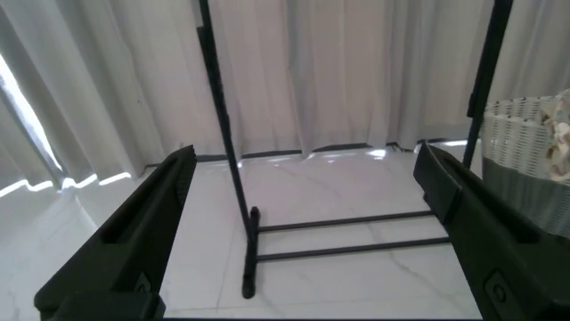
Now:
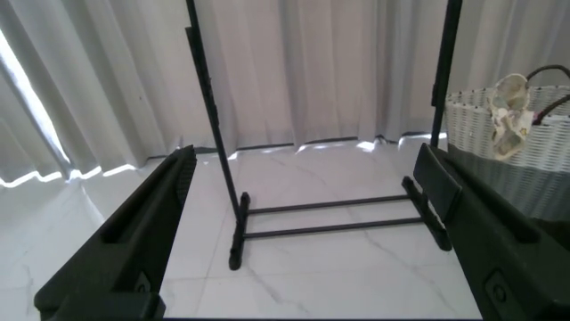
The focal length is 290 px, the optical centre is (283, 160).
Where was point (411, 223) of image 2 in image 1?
[438, 243]
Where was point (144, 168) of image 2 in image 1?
[143, 177]
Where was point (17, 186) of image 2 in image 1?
[4, 196]
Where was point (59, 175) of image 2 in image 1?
[50, 184]
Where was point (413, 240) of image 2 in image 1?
[442, 263]
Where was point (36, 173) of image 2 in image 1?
[24, 182]
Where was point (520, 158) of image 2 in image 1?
out of view
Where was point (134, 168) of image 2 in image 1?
[132, 177]
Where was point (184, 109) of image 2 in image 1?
[187, 114]
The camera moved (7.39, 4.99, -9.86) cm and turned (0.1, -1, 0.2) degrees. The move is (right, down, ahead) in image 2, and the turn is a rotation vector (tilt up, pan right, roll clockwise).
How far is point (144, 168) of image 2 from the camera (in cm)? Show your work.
In image 1: (143, 177)
Lens distortion: small
With the camera's turn undone = (143, 177) rotated by (-0.1, 1, -0.2) degrees = (149, 178)
Parallax in y = 178 − 168 = 10 px
Pixels from centre = 178 − 160 = 18 px
Depth = (focal length × move down − pixels from centre × move ahead) / parallax = (290 × 4.99 − 18 × (-9.86)) / 10 = (1447.1 − (-177.48)) / 10 = 1624.58 / 10 = 162.5 cm
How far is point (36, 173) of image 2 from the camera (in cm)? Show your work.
In image 1: (24, 182)
Lens distortion: small
With the camera's turn undone = (24, 182) rotated by (-0.1, 1, -0.2) degrees = (33, 183)
Parallax in y = 183 − 173 = 10 px
Pixels from centre = 183 − 160 = 23 px
Depth = (focal length × move down − pixels from centre × move ahead) / parallax = (290 × 4.99 − 23 × (-9.86)) / 10 = (1447.1 − (-226.78)) / 10 = 1673.88 / 10 = 167.4 cm
